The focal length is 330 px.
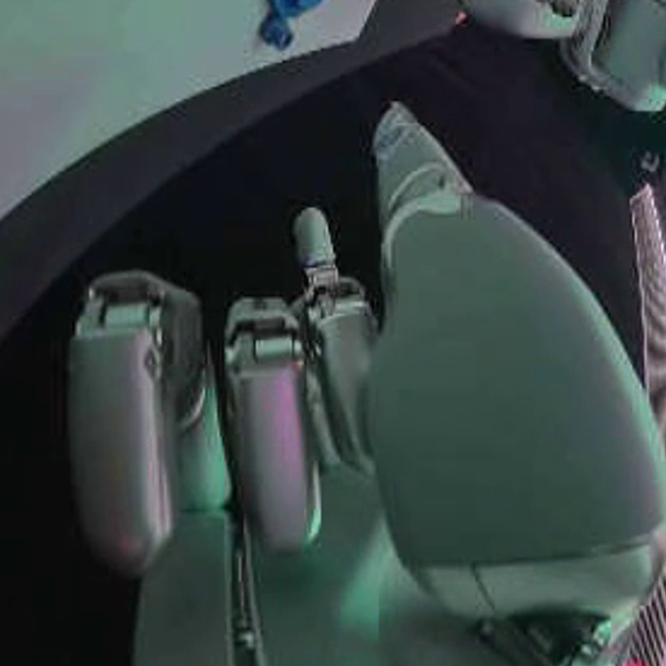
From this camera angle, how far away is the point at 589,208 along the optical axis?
4.469 ft

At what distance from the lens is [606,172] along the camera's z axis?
161.9cm

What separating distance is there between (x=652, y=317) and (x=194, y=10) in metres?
2.18

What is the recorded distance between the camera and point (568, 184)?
1.33 meters

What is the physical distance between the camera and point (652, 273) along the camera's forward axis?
4.375 ft

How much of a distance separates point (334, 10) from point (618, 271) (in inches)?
76.47

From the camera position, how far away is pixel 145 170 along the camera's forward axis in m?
0.23

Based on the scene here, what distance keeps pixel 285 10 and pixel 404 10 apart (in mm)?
282

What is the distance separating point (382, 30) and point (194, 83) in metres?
0.31

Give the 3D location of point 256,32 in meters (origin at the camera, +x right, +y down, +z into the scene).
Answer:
(-0.067, -0.176, 0.202)

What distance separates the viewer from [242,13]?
176mm

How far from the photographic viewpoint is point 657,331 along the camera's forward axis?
118.8 centimetres

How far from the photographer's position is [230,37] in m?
0.19

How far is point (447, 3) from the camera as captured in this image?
436 mm

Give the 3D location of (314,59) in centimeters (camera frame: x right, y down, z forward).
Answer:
(-3.1, -24.0, 31.0)

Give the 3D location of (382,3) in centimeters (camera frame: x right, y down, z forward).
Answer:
(4.4, -31.5, 30.4)
